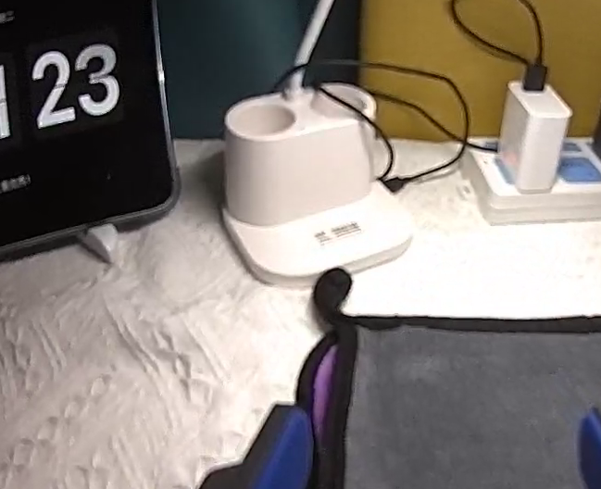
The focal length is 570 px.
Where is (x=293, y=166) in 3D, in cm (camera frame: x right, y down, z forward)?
(-0.5, -4.4, 32.0)

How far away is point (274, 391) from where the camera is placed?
259 millimetres

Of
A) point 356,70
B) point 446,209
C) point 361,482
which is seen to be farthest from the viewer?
point 356,70

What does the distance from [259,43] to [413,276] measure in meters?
0.19

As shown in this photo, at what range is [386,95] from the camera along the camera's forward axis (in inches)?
15.65

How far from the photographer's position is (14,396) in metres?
0.26

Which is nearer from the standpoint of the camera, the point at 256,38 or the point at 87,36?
the point at 87,36

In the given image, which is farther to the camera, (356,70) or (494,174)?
(356,70)

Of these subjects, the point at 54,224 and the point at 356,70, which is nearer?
the point at 54,224

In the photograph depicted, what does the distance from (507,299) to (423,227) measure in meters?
0.08

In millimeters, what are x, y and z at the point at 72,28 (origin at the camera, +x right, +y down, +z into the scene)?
(-149, -133, 320)

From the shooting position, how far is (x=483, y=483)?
205 millimetres

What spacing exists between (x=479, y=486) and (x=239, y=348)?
5.24 inches

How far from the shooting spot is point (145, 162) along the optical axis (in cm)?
34.6

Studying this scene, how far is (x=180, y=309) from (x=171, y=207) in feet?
0.26

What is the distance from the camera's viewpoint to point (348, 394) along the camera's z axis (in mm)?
237

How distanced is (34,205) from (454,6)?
0.29m

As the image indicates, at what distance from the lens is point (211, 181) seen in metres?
0.39

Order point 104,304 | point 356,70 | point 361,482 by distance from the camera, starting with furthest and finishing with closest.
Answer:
point 356,70
point 104,304
point 361,482

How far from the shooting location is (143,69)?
337mm

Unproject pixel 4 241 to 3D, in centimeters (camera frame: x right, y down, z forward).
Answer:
(-19.2, -0.5, 32.8)

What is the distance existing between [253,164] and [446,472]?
19.3cm

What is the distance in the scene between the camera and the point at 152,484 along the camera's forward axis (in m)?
0.22
